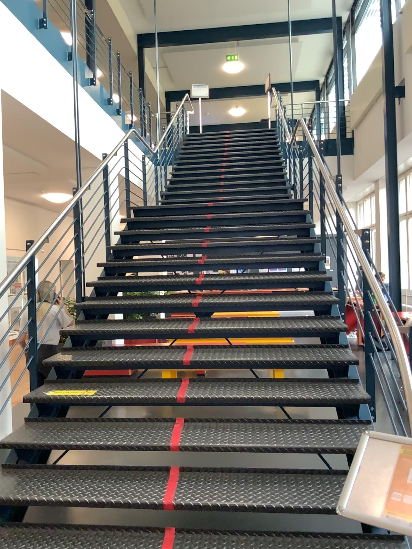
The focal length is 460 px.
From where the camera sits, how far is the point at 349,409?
2742 millimetres

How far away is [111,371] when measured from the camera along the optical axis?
324 centimetres

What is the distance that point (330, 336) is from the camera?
3326 millimetres

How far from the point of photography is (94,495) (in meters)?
2.29

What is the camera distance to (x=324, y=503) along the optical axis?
83.4 inches

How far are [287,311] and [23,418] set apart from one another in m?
2.04

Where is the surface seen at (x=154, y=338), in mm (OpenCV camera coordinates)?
(-387, 538, 3484)

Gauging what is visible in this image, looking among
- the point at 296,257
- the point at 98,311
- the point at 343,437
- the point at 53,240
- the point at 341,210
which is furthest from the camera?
the point at 296,257

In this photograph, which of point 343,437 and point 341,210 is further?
point 341,210

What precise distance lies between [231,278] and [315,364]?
49.2 inches

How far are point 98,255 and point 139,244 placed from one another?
470 millimetres

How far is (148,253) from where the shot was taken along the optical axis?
15.0 feet

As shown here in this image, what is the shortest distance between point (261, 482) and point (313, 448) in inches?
13.4

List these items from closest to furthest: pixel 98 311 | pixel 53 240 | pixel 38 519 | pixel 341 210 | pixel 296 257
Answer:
pixel 38 519
pixel 341 210
pixel 53 240
pixel 98 311
pixel 296 257

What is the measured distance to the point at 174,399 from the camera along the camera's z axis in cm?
296

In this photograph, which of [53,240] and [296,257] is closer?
[53,240]

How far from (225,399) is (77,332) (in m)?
1.43

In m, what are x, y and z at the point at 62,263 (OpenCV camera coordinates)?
(-1.15, -0.04, 3.66)

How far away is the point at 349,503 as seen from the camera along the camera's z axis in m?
1.32

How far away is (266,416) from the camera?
110 inches

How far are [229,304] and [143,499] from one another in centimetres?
179

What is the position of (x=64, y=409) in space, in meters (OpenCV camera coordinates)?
(-0.91, 0.91, 2.94)

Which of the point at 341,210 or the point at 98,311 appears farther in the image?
the point at 98,311
